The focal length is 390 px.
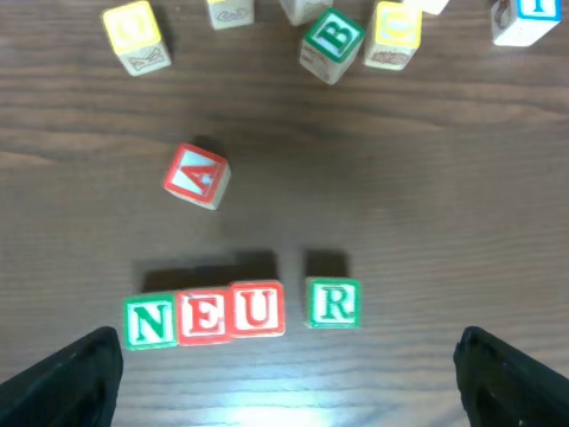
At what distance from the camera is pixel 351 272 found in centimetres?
25.7

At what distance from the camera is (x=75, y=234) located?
250 millimetres

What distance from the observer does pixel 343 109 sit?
0.886 feet

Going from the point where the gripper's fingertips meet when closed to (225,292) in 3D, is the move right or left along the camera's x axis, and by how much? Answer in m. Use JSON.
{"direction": "left", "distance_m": 0.033}

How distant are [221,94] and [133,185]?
8.6cm

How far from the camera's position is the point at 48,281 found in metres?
0.246

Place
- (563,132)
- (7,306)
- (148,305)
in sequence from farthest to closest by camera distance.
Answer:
(563,132) > (7,306) > (148,305)

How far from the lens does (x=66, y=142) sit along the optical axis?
257 millimetres

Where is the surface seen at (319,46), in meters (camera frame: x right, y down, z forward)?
(0.022, -0.105, 0.243)

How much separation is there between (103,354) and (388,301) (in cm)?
20.1

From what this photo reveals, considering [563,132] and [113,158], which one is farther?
[563,132]

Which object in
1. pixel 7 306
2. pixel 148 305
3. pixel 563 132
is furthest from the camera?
pixel 563 132

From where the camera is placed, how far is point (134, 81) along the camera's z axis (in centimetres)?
26.4

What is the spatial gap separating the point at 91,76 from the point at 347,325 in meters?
0.236

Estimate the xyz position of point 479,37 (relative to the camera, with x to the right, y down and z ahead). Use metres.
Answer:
(0.145, -0.130, 0.283)

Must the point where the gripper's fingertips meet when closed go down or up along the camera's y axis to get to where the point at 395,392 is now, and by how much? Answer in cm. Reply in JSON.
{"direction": "down", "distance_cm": 8.2}

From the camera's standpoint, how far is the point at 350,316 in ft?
0.735

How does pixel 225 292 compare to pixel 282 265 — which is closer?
pixel 225 292

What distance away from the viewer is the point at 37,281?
0.245 m

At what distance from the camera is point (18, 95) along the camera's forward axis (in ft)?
0.849

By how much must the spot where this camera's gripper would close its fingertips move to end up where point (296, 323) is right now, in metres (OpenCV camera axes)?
(0.009, 0.038, 0.156)

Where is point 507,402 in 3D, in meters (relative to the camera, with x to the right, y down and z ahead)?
(0.040, 0.034, 0.069)

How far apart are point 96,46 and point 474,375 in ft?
0.961

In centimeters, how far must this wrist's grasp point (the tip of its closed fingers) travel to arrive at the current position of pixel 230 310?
13.1

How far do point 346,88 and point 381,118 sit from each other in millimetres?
32

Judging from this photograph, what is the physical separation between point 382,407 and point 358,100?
20.7cm
